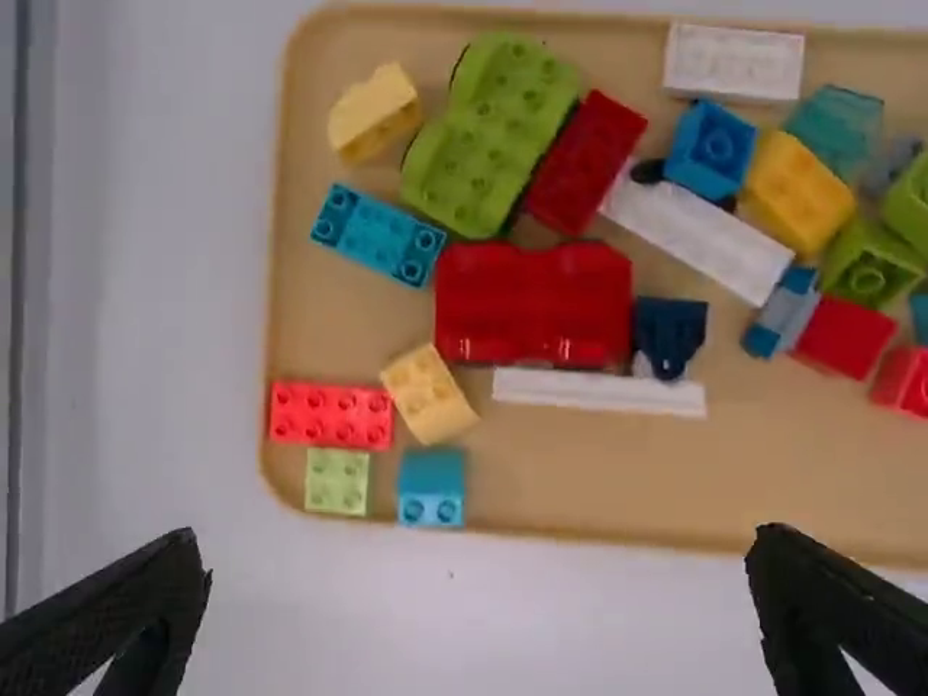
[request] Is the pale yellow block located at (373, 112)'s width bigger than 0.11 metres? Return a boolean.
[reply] false
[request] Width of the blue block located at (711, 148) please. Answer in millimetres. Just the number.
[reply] 38
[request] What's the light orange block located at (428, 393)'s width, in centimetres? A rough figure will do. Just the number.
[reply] 3
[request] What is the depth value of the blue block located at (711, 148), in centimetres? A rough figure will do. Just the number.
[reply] 26
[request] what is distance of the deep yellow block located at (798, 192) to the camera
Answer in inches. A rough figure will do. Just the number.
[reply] 11
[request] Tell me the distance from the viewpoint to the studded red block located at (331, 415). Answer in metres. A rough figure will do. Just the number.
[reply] 0.29
